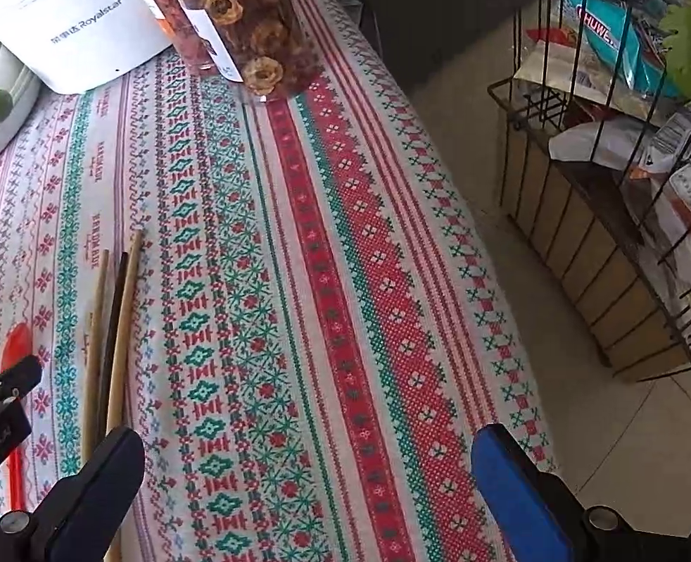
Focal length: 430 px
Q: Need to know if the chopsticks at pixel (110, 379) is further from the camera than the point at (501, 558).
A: Yep
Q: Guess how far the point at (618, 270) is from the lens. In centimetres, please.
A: 30.0 centimetres
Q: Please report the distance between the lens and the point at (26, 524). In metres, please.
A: 0.056 metres
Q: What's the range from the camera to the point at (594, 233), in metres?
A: 0.311 metres
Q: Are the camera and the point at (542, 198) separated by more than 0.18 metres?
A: Yep
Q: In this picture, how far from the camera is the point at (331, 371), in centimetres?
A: 17.9 centimetres
